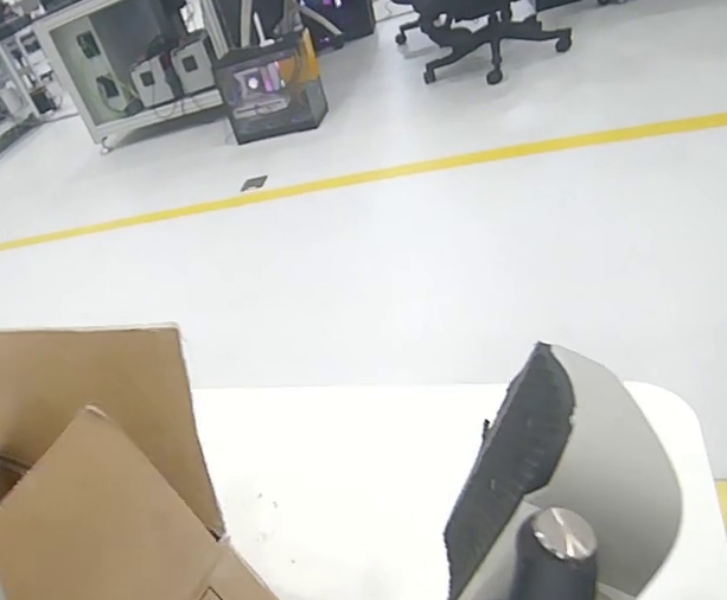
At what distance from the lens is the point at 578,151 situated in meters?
2.128

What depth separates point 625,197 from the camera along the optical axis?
185.9cm

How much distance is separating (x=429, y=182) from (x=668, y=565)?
1885 millimetres

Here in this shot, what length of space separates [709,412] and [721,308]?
321mm

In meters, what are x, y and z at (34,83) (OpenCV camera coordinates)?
(-2.928, -1.975, 4.784)

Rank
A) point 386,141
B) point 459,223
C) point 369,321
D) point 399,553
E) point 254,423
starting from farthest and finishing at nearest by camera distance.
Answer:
1. point 386,141
2. point 459,223
3. point 369,321
4. point 254,423
5. point 399,553

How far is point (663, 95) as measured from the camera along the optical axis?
2301 millimetres

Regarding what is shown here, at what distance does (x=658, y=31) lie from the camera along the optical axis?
2755 millimetres

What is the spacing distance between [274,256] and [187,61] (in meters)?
1.803

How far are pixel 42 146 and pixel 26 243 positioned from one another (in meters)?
1.807

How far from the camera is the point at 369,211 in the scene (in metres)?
2.150

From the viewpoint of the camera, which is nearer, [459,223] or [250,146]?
[459,223]

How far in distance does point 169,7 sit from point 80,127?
1.431 metres

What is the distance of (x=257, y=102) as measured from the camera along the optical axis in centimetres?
289.8

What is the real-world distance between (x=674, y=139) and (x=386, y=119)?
118.4 cm

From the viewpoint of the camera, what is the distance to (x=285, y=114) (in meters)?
2.908

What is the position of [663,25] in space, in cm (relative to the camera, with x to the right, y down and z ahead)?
(128.9, -118.7, 277.2)

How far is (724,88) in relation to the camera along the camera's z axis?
7.333ft

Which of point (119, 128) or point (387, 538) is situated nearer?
point (387, 538)

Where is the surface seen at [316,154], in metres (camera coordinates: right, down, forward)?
(-0.227, -0.657, 2.658)

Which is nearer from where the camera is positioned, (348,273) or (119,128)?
(348,273)

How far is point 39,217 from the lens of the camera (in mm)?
2975

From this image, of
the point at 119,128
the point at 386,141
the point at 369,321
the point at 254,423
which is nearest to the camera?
the point at 254,423
